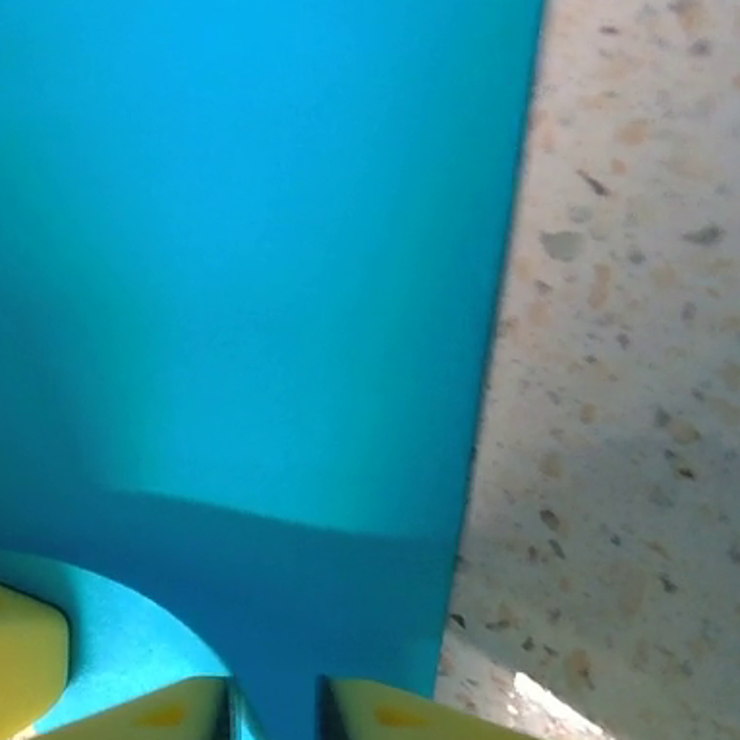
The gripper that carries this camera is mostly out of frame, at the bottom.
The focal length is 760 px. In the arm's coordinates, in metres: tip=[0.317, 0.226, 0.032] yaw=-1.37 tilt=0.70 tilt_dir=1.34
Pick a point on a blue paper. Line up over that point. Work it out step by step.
Blue paper: pixel (198, 198)
Where the gripper would land: (357, 656)
Offset right in the picture ~ -0.024 m
Offset up in the picture ~ 0.064 m
Picture right, in the arm's axes = (cos(yaw), sin(yaw)) = (cos(-1.37), sin(-1.37)) = (0.199, -0.980)
Picture up, in the arm's axes = (-sin(yaw), cos(yaw)) = (0.980, 0.199)
Move = offset right * picture right + offset up * picture up = -0.024 * (0.199, -0.980) + 0.064 * (0.980, 0.199) = (0.058, 0.036) m
New position = tip + move = (0.317, 0.226) + (0.058, 0.036) = (0.375, 0.262) m
Distance to move = sqrt(0.058**2 + 0.036**2) = 0.068 m
Lined up before the move (within 0.02 m)? 0.068 >= 0.02, so no
